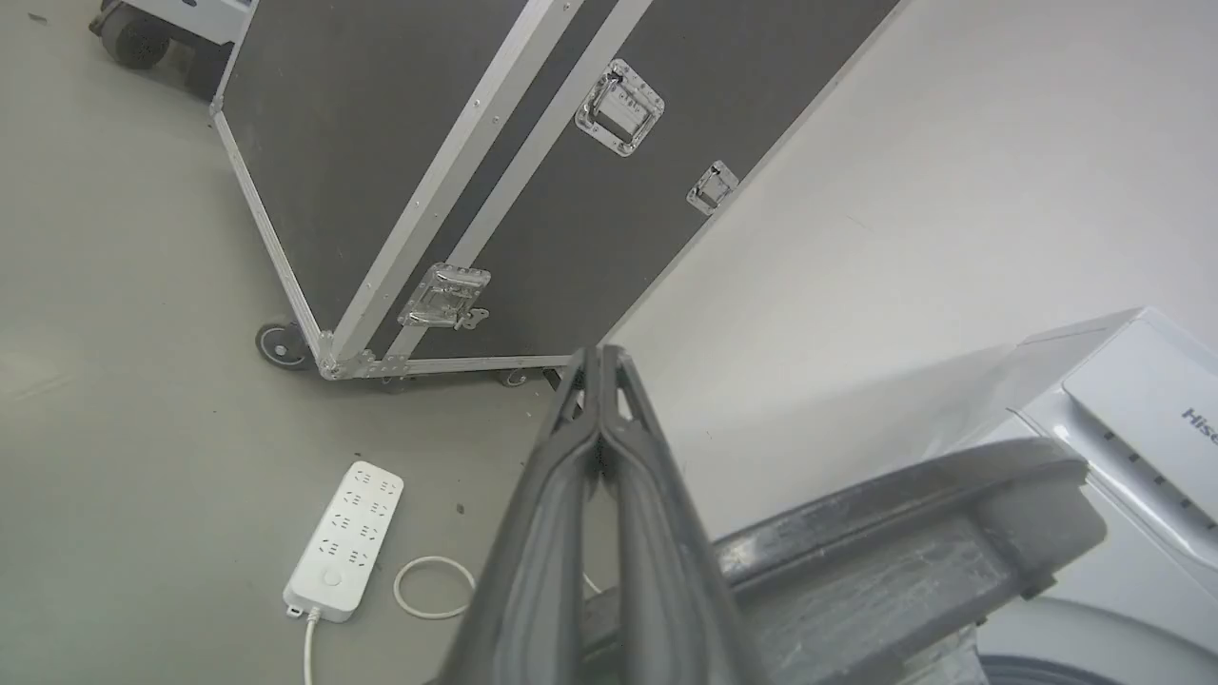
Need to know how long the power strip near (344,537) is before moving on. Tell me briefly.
Maybe 263 mm.

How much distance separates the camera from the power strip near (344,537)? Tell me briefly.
700 mm.

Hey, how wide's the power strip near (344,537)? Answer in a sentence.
I'd put it at 97 mm.

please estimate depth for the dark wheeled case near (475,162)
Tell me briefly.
About 670 mm.

